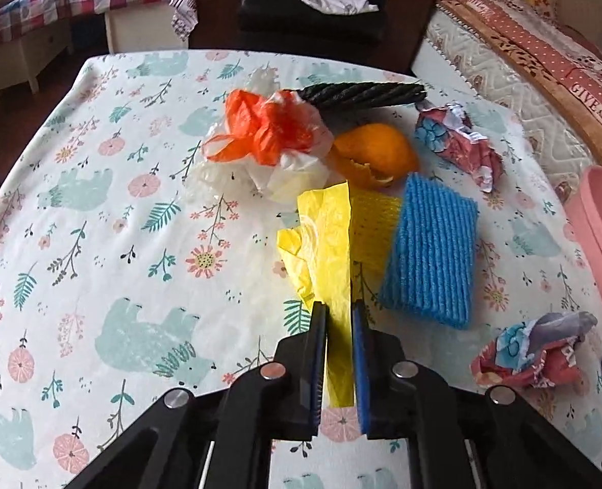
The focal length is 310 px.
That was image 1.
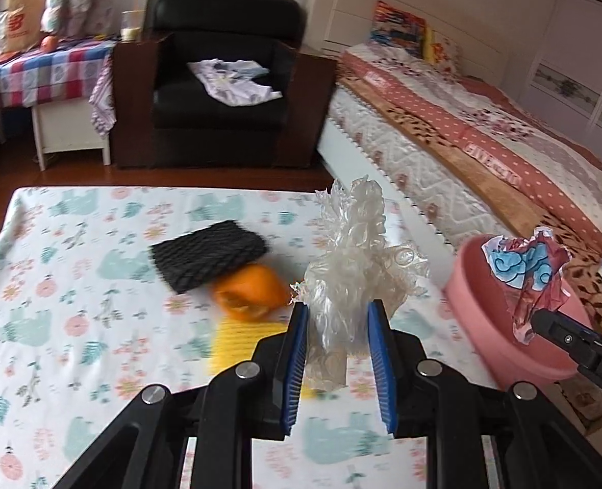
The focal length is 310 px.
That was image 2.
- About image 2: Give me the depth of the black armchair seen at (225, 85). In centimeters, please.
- 109.8 cm.
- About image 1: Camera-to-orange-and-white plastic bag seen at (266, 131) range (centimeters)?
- 13.4 cm.
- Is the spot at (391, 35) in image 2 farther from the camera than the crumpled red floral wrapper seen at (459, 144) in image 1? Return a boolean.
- True
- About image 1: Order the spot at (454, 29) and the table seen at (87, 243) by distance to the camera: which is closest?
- The table seen at (87, 243).
